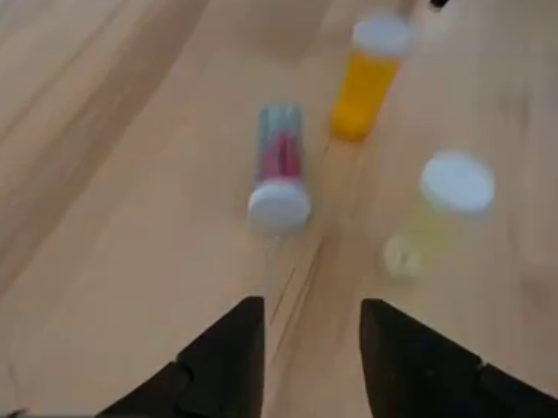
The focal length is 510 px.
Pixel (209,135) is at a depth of 26.3cm.
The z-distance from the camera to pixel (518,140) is 29.7cm.
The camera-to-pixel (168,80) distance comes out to 28.2cm.
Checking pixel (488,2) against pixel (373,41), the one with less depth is pixel (373,41).
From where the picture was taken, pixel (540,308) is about 23.3cm away.
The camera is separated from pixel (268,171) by 22.4cm.
